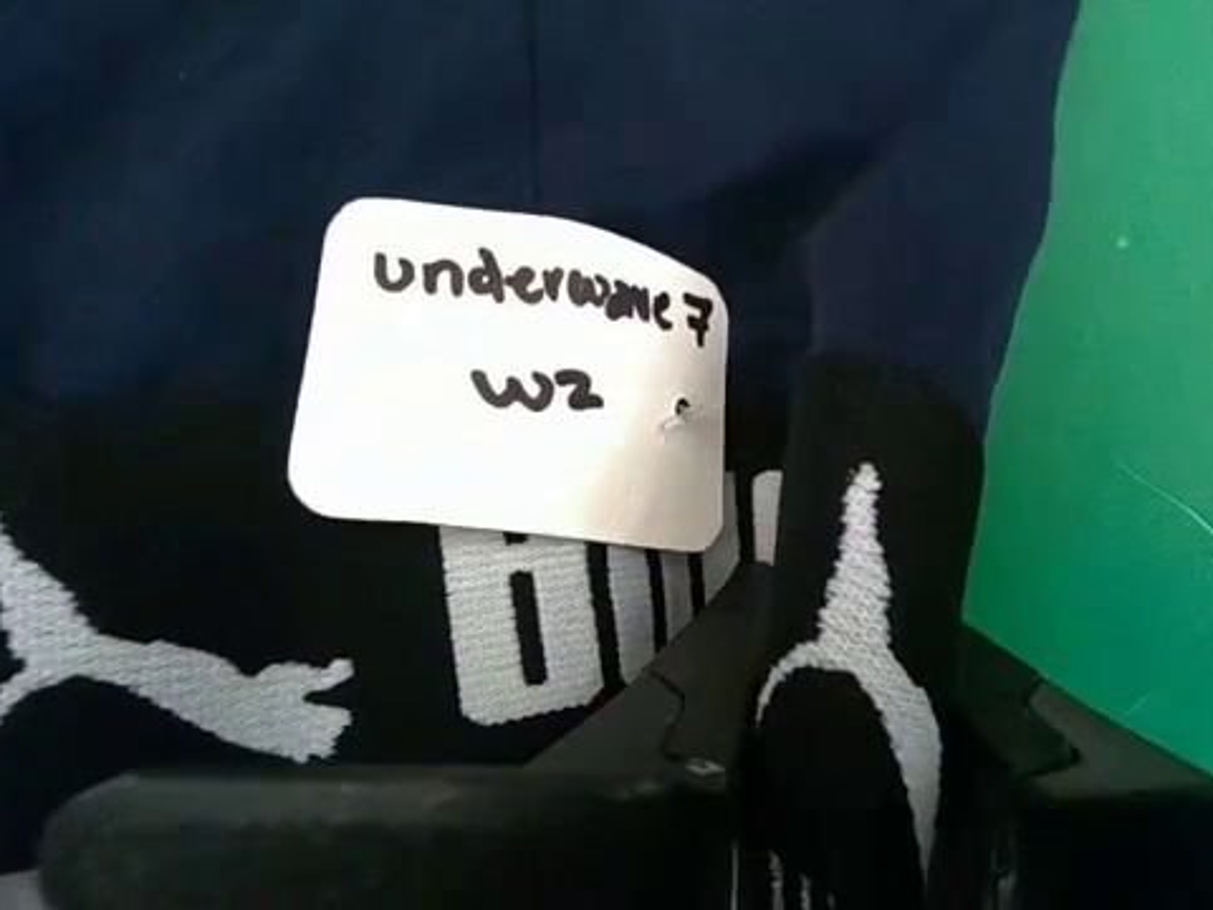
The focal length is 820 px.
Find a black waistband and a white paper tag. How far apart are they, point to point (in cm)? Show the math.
Black waistband: at (852, 547), depth ≈ 7.0 cm
White paper tag: at (511, 372), depth ≈ 10.3 cm
Offset in the image plane ≈ 4.2 cm
Depth offset = 10.3 - 7.0 = 3.3 cm
Straight-line distance = √(offset in the image plane² + depth offset²) = √(4.2² + 3.3²) = 5.3 cm
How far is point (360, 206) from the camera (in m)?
0.104
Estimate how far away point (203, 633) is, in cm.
9.7
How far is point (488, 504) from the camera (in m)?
0.102
